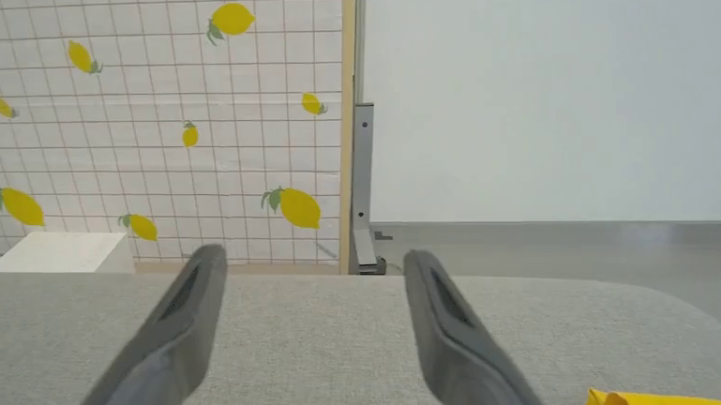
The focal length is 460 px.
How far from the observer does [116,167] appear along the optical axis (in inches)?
34.50

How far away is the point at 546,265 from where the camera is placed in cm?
117.4

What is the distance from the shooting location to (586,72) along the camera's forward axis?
103.3 cm

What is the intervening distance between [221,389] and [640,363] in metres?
0.303

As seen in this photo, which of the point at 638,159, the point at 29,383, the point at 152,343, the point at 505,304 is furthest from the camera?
the point at 638,159

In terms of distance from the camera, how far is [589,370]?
346mm

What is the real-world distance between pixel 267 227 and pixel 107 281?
534 mm

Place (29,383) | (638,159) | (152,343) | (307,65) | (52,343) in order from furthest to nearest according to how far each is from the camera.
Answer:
(638,159)
(307,65)
(52,343)
(29,383)
(152,343)

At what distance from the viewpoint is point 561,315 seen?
1.346ft

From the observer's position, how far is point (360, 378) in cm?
31.7

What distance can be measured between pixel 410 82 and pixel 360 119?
129 millimetres

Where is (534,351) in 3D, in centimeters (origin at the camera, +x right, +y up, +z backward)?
(12.9, -11.1, -36.2)

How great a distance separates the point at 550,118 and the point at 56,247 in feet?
3.563

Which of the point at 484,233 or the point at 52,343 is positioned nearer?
the point at 52,343

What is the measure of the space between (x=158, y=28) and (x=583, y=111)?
88.1 cm

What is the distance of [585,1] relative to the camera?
38.30 inches

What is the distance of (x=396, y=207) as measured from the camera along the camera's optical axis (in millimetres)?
1147

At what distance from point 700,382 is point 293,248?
73.0cm

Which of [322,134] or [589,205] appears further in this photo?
[589,205]

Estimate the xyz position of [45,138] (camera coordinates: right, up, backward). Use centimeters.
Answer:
(-61.8, 12.8, -84.1)

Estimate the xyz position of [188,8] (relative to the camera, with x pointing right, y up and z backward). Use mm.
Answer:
(-291, 331, -768)

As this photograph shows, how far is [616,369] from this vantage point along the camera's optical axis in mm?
350

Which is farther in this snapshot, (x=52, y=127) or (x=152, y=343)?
(x=52, y=127)
